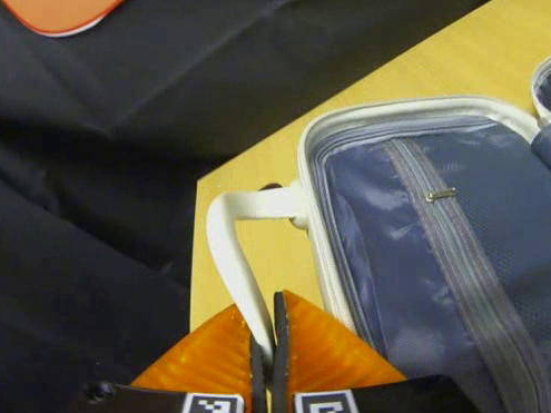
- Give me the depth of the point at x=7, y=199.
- The point at x=7, y=199 sits 44.1 cm from the camera.
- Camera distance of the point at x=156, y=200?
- In this image, the depth of the point at x=156, y=200 is roughly 57.9 cm.
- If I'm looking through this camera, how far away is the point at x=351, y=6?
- The point at x=351, y=6 appears at a camera distance of 36.7 cm.
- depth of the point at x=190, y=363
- Along the camera's viewing axis, the point at x=190, y=363 is 9.7 cm out.
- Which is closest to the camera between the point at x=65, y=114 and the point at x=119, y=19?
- Looking at the point at x=65, y=114 and the point at x=119, y=19, what sits nearer the lens is the point at x=119, y=19.
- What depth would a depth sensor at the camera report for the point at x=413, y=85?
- The distance from the camera to the point at x=413, y=85 is 43.0 cm.
